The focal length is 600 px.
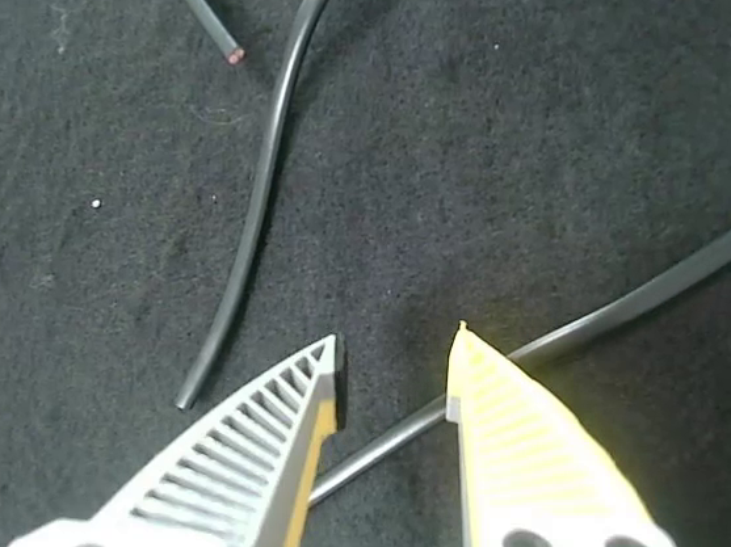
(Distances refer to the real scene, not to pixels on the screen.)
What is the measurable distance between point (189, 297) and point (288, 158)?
0.04m

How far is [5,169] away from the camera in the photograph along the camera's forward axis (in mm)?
174

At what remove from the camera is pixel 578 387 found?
0.12 metres

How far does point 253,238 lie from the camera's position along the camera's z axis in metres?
0.15

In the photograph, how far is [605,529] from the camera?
75mm

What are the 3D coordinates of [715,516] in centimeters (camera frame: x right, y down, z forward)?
(6.8, 4.7, 11.6)

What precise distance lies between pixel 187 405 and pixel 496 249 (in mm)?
87

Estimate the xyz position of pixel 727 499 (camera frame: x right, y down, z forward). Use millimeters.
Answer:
(69, 43, 115)

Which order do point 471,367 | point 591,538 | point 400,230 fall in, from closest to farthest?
point 591,538, point 471,367, point 400,230

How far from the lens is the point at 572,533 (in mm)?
75

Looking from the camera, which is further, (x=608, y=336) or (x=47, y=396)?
(x=47, y=396)

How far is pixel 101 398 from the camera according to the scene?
0.16m

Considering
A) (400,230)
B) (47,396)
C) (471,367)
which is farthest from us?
(47,396)

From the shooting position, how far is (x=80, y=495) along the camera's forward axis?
16.5 centimetres

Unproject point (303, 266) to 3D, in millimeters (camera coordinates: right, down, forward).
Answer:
(-15, -2, 144)

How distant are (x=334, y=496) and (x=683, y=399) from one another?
7.8 centimetres

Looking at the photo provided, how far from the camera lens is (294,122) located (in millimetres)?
145

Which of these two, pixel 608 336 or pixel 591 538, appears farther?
pixel 608 336

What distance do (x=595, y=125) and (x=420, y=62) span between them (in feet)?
0.13

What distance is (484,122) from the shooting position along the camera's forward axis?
0.13 meters

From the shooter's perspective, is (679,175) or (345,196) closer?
(679,175)

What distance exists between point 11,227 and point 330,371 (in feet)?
0.39

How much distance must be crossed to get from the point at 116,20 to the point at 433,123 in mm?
94
